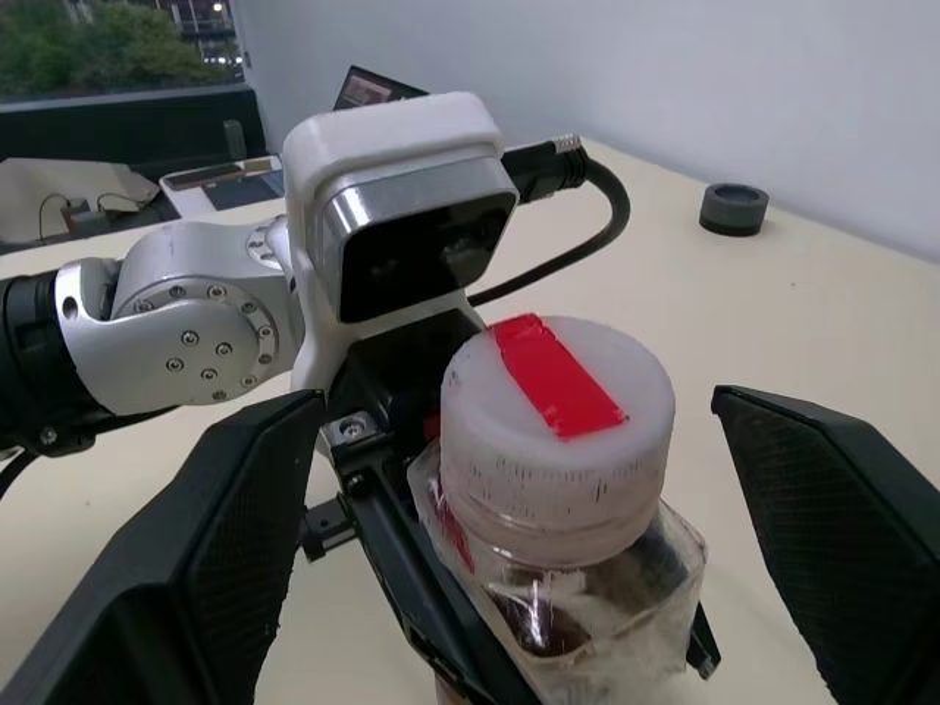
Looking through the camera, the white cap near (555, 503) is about 94 millimetres away.
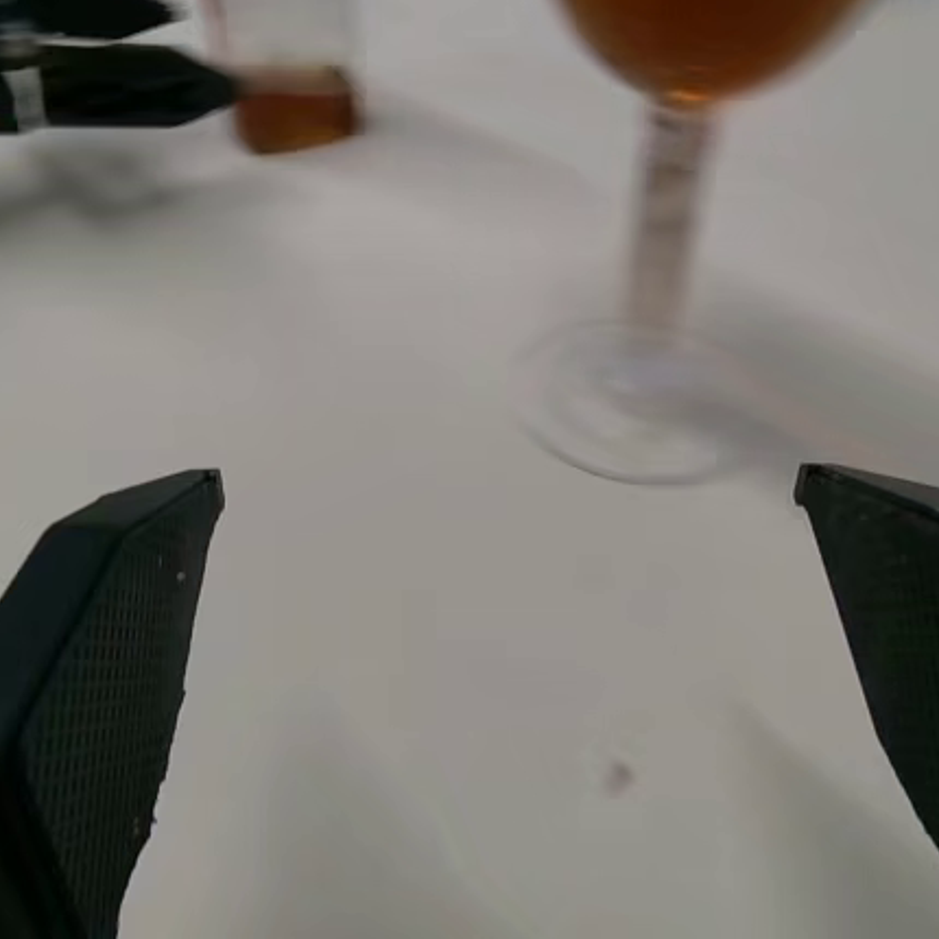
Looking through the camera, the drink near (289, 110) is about 360 millimetres away.
